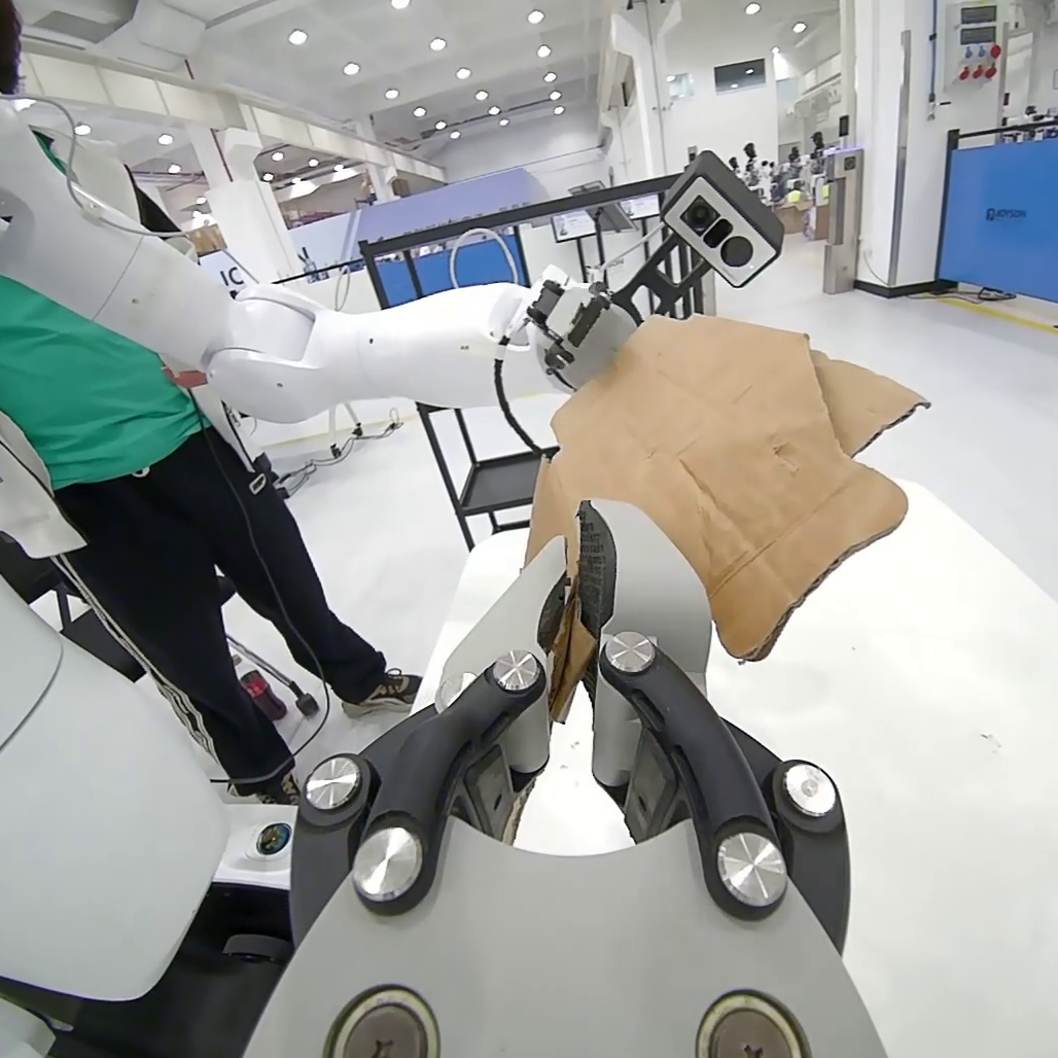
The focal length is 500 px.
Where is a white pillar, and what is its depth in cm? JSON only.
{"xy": [244, 207], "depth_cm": 418.9}
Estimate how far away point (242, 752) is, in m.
0.978
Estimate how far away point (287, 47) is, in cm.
410.3
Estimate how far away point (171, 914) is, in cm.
33.9
